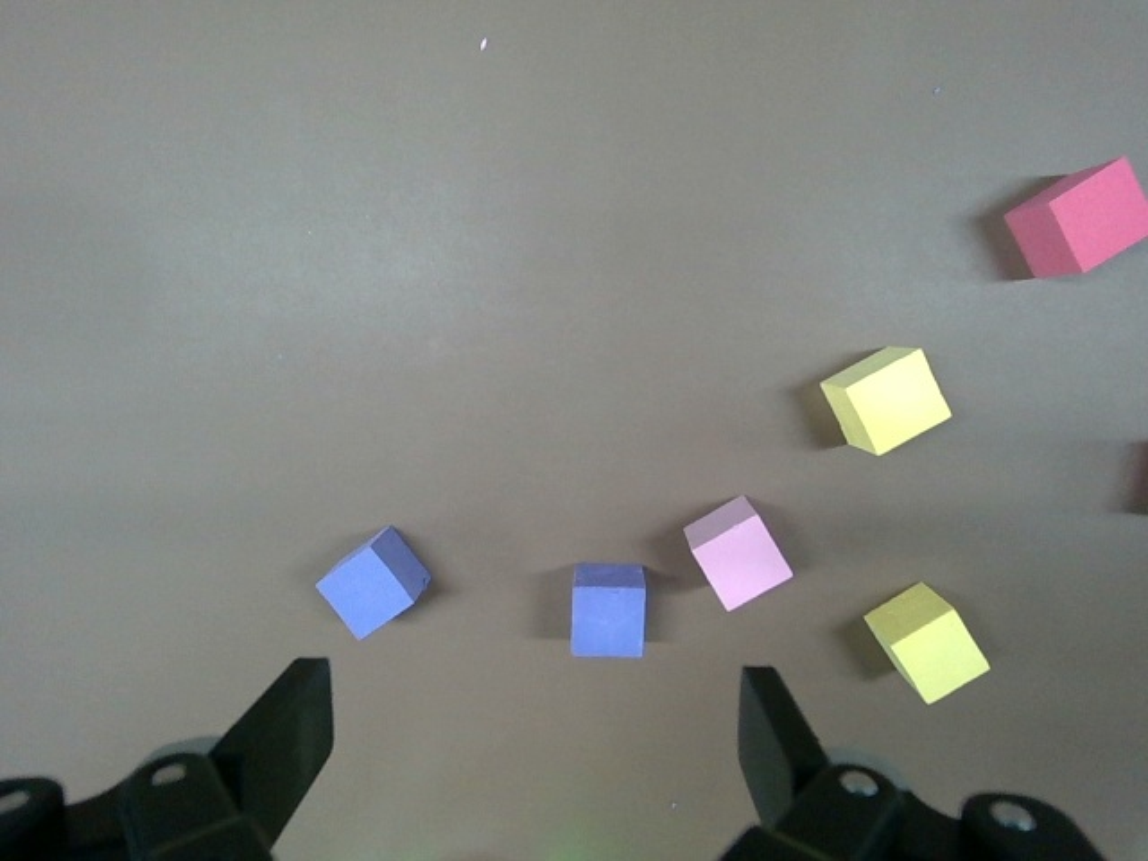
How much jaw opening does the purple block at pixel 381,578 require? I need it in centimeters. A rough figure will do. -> 8 cm.
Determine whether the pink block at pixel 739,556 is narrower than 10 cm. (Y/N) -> Y.
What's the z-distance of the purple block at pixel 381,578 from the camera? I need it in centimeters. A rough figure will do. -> 56 cm.
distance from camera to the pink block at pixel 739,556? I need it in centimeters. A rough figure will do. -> 55 cm.
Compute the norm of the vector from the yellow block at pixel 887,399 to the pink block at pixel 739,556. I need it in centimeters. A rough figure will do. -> 16 cm.
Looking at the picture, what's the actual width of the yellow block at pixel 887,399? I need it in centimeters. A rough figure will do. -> 8 cm.
